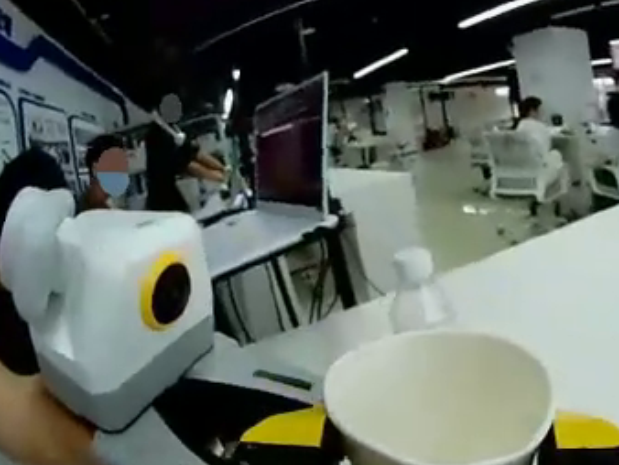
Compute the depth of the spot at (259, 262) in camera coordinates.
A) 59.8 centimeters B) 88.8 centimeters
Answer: A)
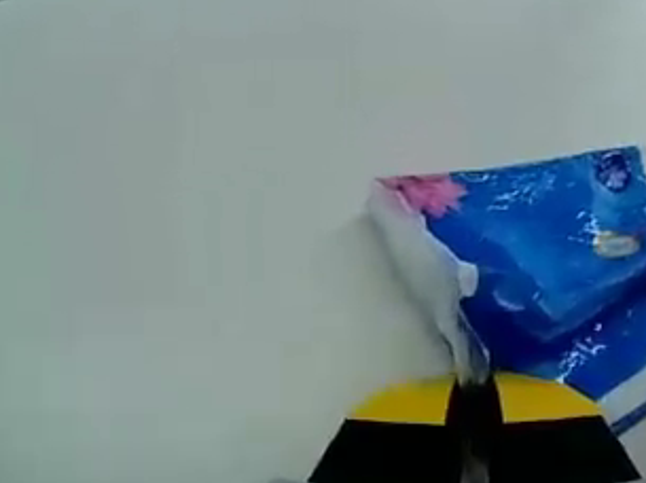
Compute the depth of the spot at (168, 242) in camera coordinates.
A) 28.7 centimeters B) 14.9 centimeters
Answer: B)
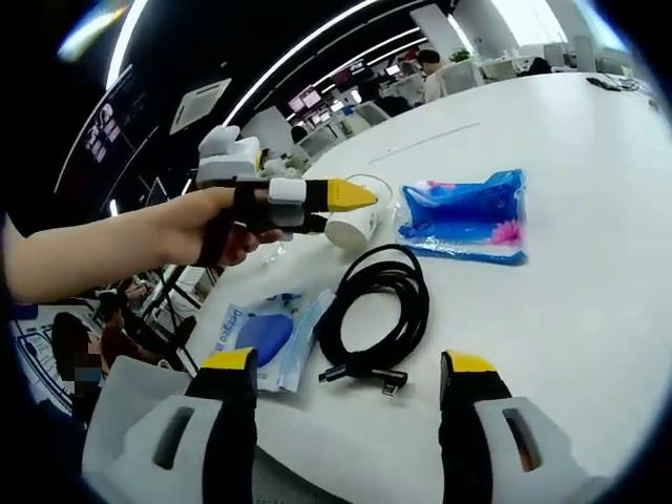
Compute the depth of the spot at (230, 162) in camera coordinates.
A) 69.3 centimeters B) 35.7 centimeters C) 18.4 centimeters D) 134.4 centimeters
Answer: C)
